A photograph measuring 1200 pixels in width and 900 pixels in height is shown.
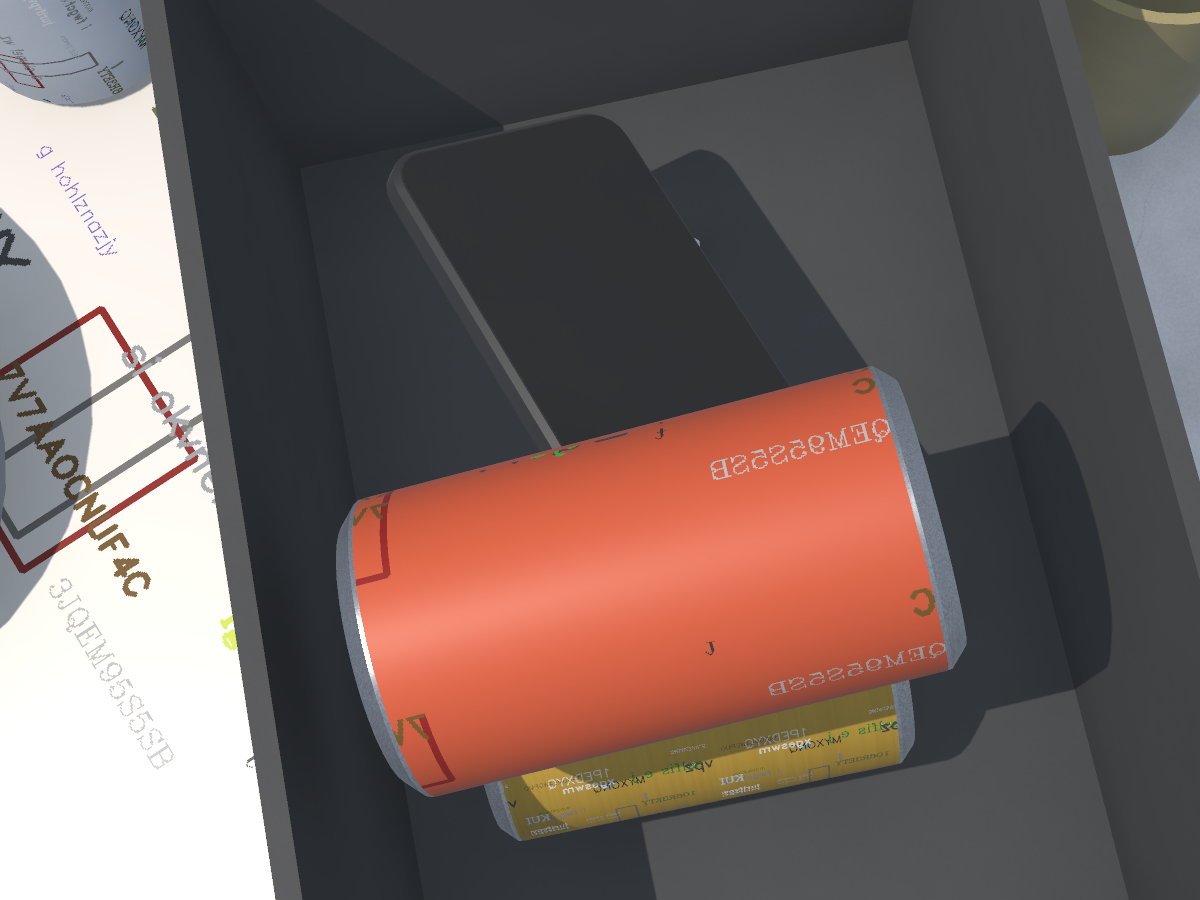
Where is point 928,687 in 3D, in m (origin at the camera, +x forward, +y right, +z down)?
(0.584, 0.092, 0.067)

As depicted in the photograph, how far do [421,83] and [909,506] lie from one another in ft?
0.816

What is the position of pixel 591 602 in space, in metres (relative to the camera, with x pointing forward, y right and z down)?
(0.415, -0.002, 0.030)

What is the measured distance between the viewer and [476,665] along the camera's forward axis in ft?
1.369

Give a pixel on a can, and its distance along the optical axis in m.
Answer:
(648, 584), 0.413 m

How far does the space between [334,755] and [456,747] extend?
0.070m

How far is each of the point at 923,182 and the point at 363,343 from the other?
17.4 centimetres

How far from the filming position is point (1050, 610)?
0.587 m

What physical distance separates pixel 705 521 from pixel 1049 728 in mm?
205

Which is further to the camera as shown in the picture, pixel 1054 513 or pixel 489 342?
pixel 1054 513

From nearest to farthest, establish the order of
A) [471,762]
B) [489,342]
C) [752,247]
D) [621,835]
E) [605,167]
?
1. [471,762]
2. [489,342]
3. [605,167]
4. [621,835]
5. [752,247]

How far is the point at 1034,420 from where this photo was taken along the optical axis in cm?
55.8

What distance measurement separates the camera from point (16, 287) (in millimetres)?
637

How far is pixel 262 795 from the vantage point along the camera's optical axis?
0.422m

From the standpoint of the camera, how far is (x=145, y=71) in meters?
0.643

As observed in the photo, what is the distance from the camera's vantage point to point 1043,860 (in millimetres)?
570

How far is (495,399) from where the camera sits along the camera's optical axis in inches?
24.19

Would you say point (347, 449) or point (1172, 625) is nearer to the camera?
point (1172, 625)
